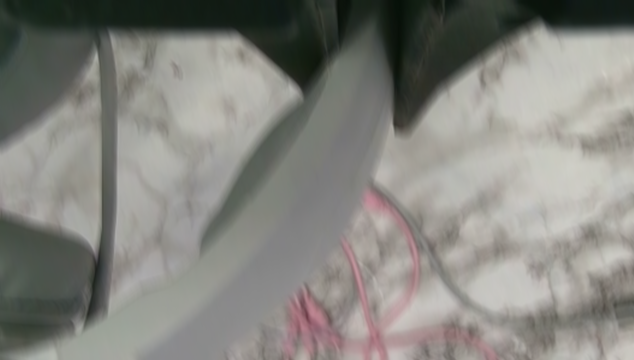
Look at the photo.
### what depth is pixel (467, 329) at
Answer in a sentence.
The depth is 374 mm.

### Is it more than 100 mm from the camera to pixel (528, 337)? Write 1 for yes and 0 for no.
1

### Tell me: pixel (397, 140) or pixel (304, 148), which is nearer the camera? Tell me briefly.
Pixel (304, 148), I think.

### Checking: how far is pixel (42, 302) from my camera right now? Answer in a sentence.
It's roughly 126 mm from the lens.

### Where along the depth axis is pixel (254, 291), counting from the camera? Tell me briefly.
Looks like 91 mm.

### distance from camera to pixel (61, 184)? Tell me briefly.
458 mm, roughly.

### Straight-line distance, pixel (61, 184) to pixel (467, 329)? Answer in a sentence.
That's roughly 357 mm.

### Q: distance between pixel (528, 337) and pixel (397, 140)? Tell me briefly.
Estimated: 169 mm.

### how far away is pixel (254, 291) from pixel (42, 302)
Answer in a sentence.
I get 65 mm.

